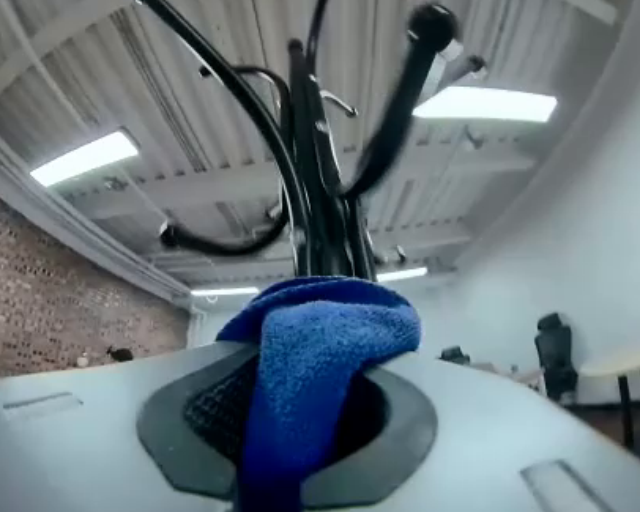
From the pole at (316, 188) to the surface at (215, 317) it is 557 cm.
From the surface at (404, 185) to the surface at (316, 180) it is 290 cm.
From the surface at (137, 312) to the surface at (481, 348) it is 591 cm.
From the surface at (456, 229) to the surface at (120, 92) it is 463 cm.
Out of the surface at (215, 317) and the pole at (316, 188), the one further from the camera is the surface at (215, 317).
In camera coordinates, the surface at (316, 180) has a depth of 15 cm.
